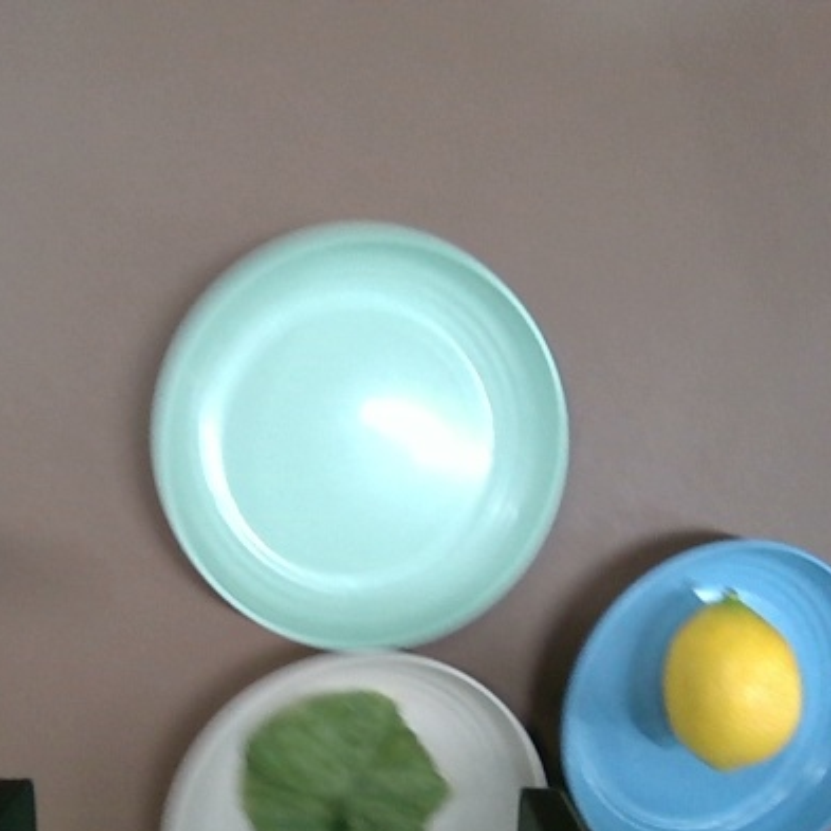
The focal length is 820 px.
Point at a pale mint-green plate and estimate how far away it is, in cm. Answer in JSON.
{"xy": [358, 438], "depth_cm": 40.0}
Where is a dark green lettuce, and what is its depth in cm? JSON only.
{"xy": [345, 791], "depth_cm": 41.1}
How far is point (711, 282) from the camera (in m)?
0.43
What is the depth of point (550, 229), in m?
0.41
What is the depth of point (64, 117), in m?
0.36
